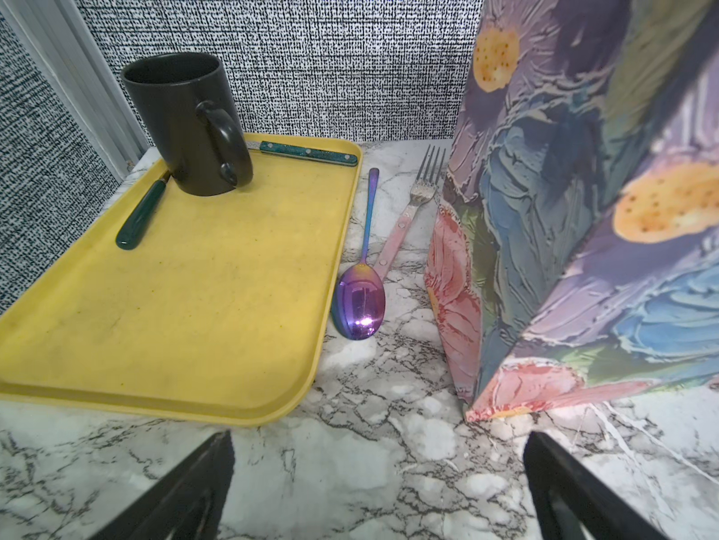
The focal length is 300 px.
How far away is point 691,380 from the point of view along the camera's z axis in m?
0.160

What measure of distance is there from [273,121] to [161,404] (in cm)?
35.1

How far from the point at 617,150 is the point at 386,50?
0.383 meters

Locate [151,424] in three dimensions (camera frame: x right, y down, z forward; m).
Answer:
(-0.120, 0.084, 0.179)

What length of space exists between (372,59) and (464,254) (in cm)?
32.7

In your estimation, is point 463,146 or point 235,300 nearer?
point 463,146

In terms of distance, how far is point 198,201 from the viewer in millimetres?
307

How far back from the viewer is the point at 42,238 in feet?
1.042

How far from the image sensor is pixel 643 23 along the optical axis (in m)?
0.062

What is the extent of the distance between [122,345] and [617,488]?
30.7cm

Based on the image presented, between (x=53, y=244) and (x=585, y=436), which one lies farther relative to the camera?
(x=53, y=244)

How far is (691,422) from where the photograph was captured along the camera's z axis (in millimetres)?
169

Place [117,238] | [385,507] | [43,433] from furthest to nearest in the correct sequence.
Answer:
1. [117,238]
2. [43,433]
3. [385,507]

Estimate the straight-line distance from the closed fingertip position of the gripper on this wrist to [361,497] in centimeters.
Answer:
8.2

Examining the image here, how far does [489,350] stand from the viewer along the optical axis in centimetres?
13.6

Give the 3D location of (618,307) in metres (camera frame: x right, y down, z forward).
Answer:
(0.087, 0.012, 0.097)

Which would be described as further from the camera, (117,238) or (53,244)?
(53,244)

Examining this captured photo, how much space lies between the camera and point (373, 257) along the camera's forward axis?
0.262m

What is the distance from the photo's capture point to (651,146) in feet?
0.199

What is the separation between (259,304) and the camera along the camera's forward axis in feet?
0.749

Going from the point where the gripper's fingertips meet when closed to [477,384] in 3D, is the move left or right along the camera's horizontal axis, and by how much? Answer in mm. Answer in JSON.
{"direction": "right", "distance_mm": 56}

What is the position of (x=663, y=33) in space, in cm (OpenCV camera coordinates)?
(6.1, -4.4, 5.8)

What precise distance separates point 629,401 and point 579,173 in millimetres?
178

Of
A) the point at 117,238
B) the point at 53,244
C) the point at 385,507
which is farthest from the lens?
the point at 53,244

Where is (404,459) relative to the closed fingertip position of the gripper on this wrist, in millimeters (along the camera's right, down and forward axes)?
(20, 45, 69)

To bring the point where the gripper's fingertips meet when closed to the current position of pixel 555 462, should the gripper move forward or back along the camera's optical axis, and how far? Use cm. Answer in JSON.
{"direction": "back", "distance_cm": 1.8}

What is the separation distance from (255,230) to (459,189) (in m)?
0.190
